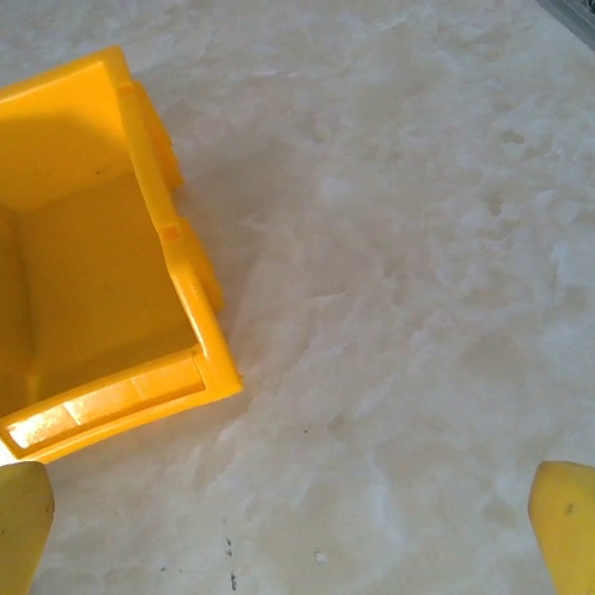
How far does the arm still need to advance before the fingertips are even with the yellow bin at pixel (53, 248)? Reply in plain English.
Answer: Approximately 0.213 m.
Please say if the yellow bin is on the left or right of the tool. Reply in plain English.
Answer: left
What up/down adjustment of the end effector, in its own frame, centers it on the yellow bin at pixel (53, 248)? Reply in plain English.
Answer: You'd move 0.026 m down.
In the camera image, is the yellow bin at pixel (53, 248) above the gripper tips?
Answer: Yes.
